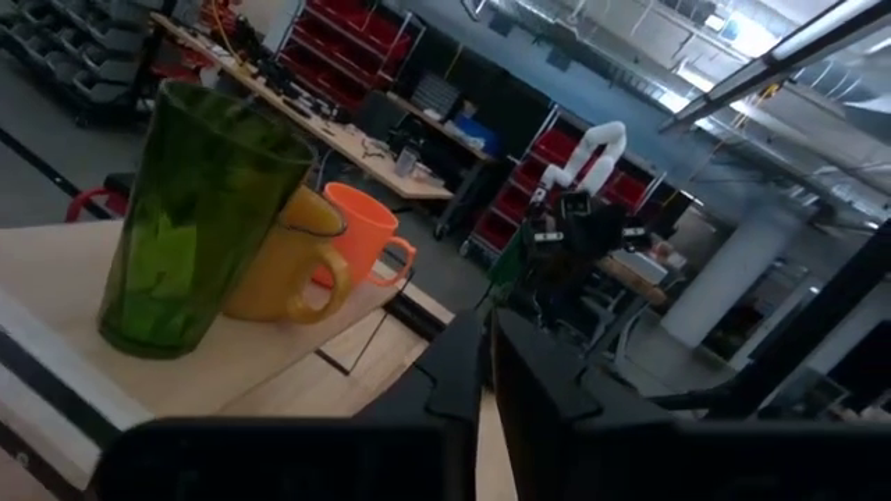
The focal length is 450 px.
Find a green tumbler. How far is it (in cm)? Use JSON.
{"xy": [227, 159], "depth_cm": 23.8}
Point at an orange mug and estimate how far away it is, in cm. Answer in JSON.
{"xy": [376, 237], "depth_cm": 46.2}
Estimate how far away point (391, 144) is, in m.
2.859
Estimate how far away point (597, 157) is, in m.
2.669
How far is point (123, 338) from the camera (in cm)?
27.2
